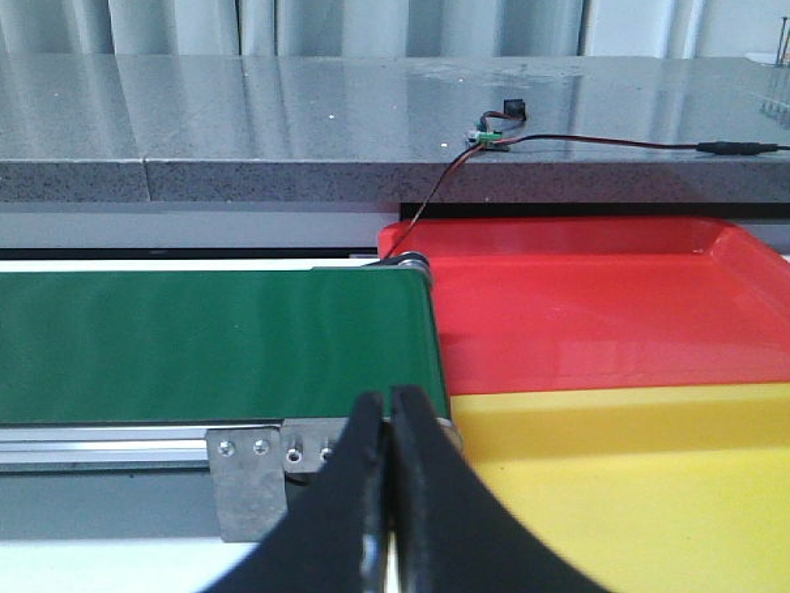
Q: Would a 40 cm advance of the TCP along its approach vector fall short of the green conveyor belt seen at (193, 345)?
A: no
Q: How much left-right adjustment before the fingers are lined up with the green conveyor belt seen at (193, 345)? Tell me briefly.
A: 10.5 cm left, approximately.
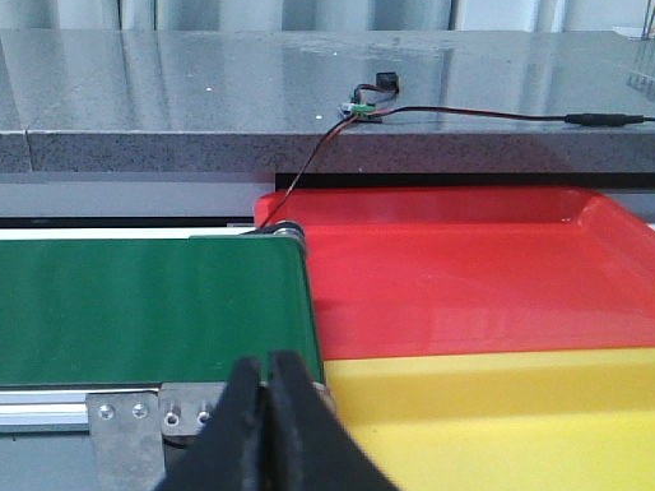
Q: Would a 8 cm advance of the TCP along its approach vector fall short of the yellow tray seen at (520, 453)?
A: yes
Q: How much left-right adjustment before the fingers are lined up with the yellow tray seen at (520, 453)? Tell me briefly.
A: 13.5 cm right, approximately.
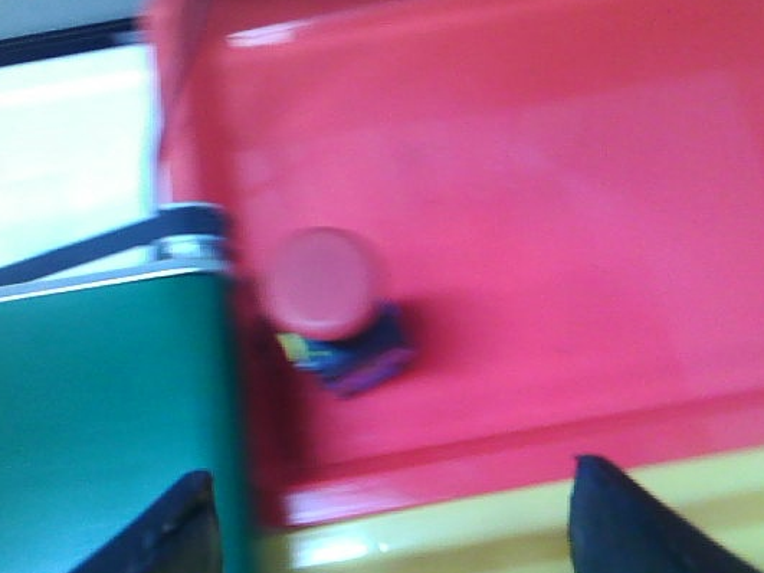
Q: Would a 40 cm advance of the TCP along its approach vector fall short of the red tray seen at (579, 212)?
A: no
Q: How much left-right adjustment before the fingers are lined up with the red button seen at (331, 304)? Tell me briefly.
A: 2.1 cm left, approximately.
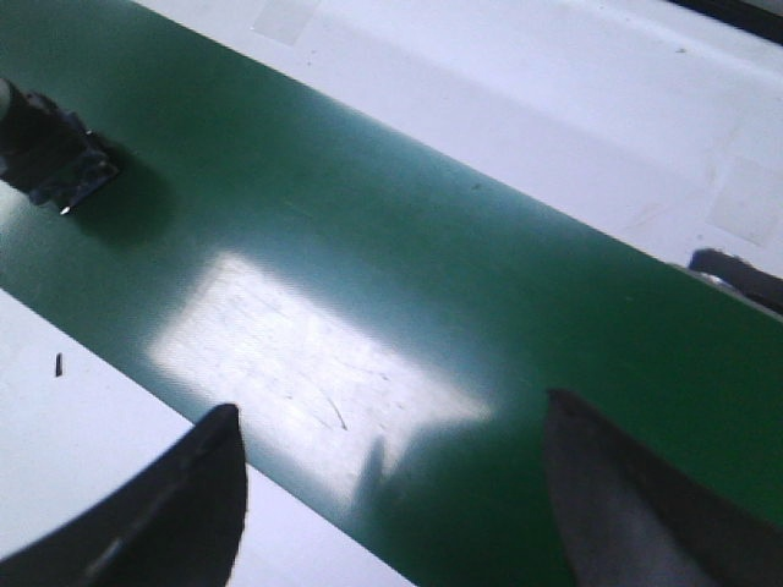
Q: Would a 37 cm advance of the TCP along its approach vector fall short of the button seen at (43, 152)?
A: no
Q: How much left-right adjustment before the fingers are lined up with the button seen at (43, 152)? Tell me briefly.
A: 14.4 cm left, approximately.
